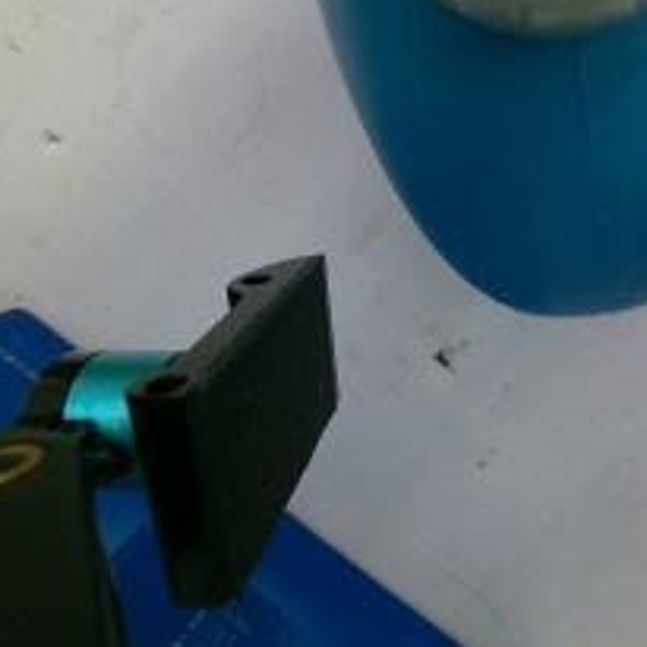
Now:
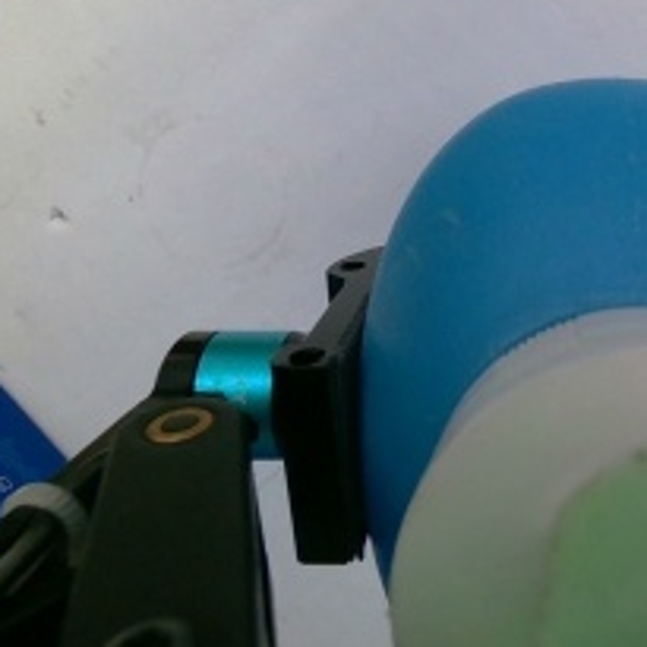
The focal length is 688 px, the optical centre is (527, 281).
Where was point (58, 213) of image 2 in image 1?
[51, 135]
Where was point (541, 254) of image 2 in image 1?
moved
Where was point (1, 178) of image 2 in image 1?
out of view
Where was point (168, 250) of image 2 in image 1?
[162, 149]
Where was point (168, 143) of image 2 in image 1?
[139, 43]
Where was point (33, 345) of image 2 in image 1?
[55, 270]
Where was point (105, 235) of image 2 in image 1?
[99, 147]
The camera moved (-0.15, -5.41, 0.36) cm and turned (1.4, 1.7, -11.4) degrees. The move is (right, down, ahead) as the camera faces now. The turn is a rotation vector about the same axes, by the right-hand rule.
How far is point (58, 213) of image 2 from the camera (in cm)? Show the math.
In image 1: (51, 135)
Lens distortion: small
Without the rotation = (51, 135) rotated by (-1.4, -1.7, 11.4) degrees = (61, 55)
Parallax in y = 55 - 213 = -158 px
Pixels from centre = 55 - 281 = -226 px
Depth = (focal length * move down - pixels from centre * move ahead) / parallax = (688 * (-5.41) - (-226) * 0.36) / (-158) = (-3722.08 - (-81.36)) / (-158) = -3640.72 / (-158) = 23.0 cm
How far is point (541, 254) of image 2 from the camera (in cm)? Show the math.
In image 1: it moved, so can't triangulate
Depth ≈ 7.7 cm
